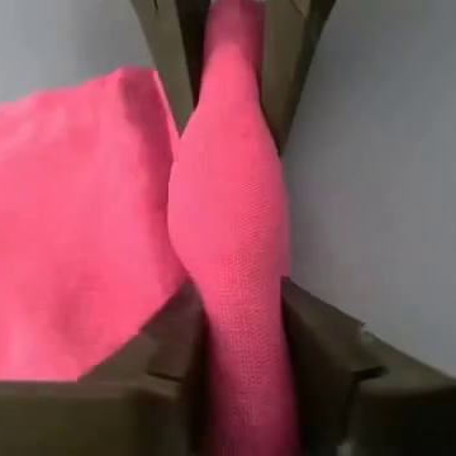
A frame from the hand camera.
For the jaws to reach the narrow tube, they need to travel 4 mm left, 28 mm up and 9 mm back.
